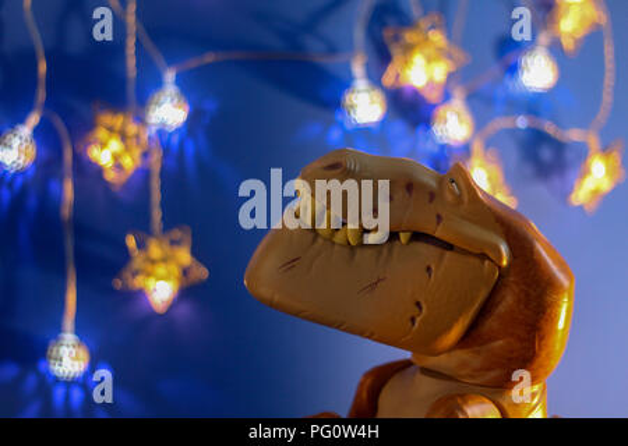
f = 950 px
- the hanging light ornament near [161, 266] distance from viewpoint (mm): 576
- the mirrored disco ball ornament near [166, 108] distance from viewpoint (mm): 575
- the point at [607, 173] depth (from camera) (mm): 617
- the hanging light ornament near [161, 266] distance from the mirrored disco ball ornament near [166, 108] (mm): 97
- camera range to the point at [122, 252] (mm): 583
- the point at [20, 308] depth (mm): 575
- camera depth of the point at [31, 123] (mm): 577
